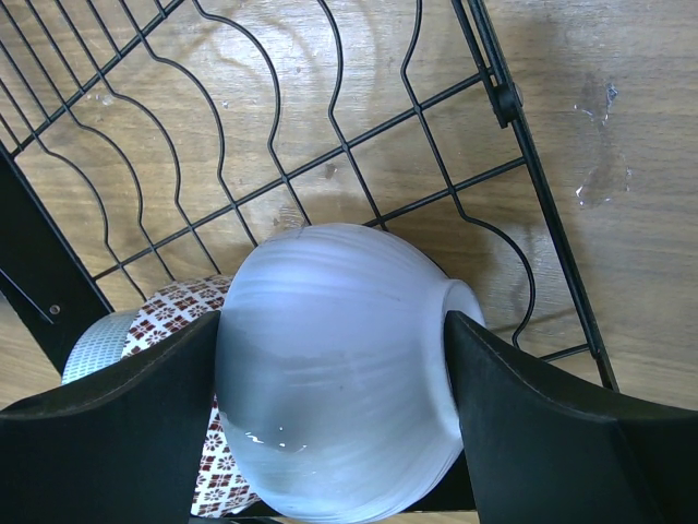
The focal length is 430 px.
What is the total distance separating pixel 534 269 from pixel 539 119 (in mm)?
69

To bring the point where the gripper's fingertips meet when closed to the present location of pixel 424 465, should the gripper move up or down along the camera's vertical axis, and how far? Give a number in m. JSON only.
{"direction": "down", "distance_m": 0.041}

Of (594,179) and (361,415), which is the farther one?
(594,179)

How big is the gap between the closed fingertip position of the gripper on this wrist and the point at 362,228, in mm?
34

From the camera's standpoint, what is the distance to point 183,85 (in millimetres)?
231

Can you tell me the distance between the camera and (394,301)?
5.18 inches

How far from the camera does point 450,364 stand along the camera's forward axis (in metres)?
0.14

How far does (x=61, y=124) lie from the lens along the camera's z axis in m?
0.27

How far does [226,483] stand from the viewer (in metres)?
0.17

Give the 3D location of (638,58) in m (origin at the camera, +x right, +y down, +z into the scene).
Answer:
(0.108, -0.077, 0.159)

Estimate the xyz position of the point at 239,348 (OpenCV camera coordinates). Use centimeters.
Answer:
(-3.4, 2.5, 12.8)

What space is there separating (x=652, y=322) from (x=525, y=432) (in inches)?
6.32

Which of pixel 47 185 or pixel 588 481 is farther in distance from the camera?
pixel 47 185

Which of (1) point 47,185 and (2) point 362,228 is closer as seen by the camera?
(2) point 362,228

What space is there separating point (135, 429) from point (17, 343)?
433mm

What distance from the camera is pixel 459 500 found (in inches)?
7.64

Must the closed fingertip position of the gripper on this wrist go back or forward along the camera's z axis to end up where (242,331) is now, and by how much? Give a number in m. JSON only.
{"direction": "back", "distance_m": 0.020}

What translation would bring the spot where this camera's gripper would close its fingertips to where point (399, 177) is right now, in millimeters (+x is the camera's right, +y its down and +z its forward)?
(29, -62, 61)

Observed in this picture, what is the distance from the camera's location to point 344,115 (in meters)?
0.21

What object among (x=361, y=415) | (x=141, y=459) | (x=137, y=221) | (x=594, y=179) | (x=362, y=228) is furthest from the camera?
(x=137, y=221)

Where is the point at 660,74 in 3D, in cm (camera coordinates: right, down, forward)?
(11.6, -7.1, 15.9)

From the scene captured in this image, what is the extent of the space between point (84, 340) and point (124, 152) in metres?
0.12

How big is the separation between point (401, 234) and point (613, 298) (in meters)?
0.10

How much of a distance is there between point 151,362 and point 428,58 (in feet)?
0.53

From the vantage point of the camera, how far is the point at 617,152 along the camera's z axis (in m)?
0.17

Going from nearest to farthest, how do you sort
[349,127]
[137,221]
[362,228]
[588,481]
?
[588,481] → [362,228] → [349,127] → [137,221]

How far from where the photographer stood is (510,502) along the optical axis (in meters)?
0.09
